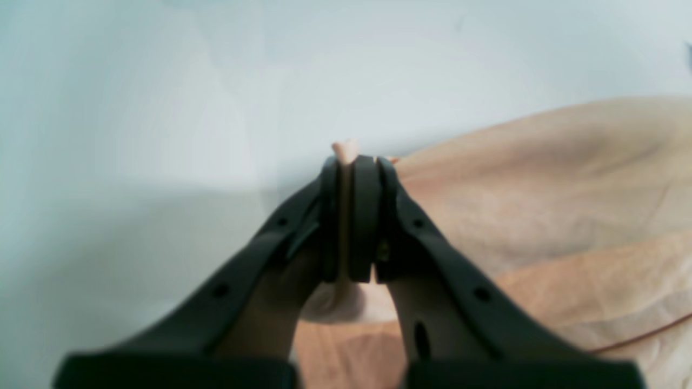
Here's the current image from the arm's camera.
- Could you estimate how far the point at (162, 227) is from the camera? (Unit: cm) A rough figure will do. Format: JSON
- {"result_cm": 18}
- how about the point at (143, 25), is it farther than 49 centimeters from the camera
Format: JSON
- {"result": false}
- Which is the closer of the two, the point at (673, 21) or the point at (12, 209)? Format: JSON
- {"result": "point at (12, 209)"}
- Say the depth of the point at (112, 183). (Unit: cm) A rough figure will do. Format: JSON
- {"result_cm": 18}
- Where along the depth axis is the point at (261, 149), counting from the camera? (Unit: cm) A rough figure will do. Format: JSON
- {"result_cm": 19}
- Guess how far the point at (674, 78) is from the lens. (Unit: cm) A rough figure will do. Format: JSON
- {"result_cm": 21}
